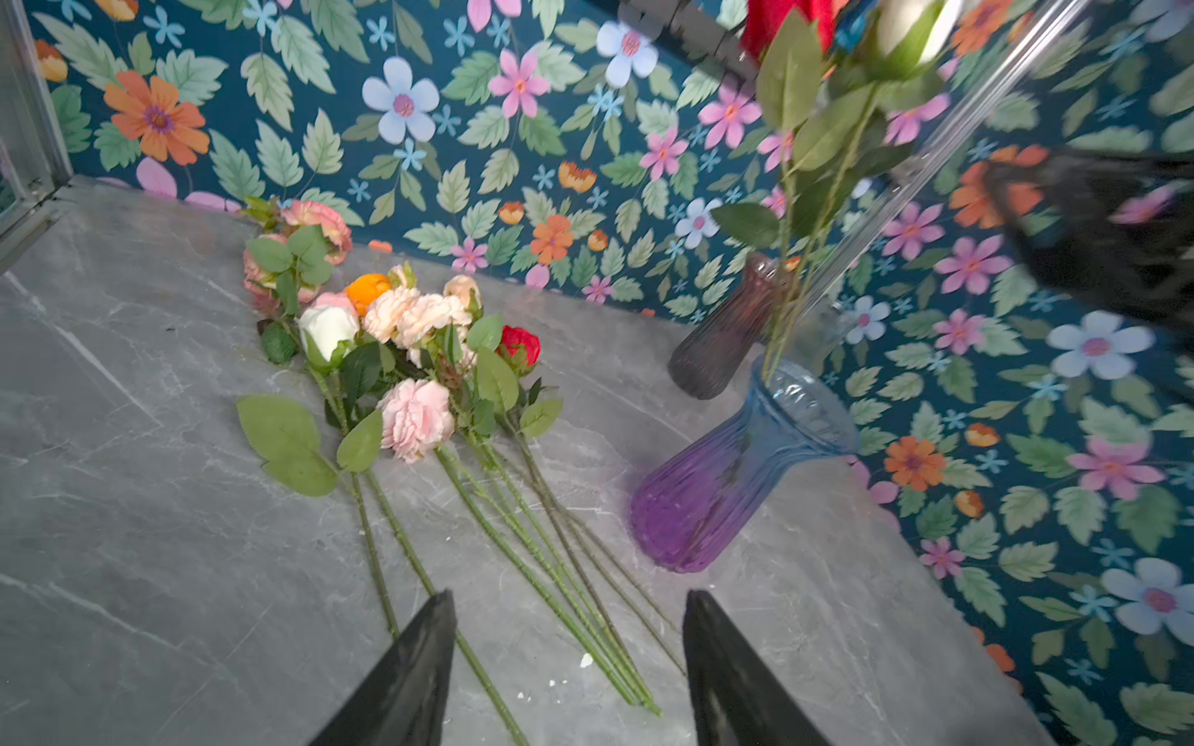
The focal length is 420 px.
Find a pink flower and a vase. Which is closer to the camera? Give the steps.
Pink flower: at (972, 265), depth ≈ 69.4 cm
Vase: at (698, 498), depth ≈ 39.5 cm
Compare the depths: 39.5 < 69.4
Answer: vase
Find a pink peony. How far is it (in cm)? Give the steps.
Location: (416, 418)
Opposite edges: (412, 379), (420, 458)
Apparent size = √((420 − 412)² + (458 − 379)²) = 79 px
True size ≈ 7.6 cm
Distance from the camera = focal length × true size / apparent size = 420 × 7.6 / 79 = 40.4 cm
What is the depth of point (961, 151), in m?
0.725
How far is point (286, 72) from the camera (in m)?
0.475
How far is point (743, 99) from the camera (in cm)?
62.4
